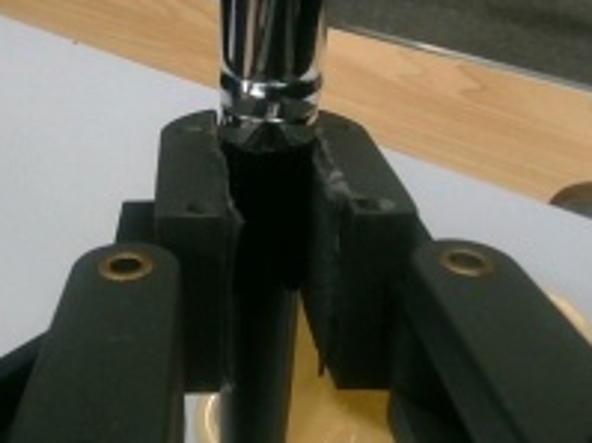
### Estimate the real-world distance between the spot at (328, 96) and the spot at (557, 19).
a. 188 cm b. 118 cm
b

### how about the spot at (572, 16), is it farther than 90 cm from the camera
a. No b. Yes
b

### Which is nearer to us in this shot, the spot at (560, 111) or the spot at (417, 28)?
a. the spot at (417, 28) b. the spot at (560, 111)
b

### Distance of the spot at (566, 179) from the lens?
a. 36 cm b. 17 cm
a

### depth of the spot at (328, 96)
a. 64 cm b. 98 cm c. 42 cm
c

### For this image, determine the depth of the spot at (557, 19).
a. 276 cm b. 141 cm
b

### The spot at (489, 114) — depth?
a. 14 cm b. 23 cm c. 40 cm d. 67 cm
c

